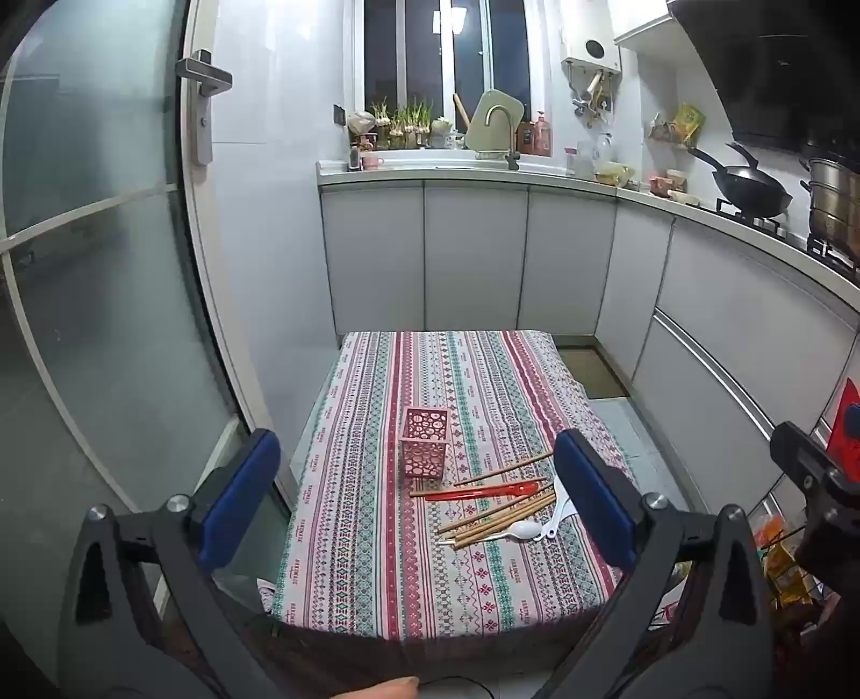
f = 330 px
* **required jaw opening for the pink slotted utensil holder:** 7.3 cm.
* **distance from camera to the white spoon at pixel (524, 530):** 42.1 cm.
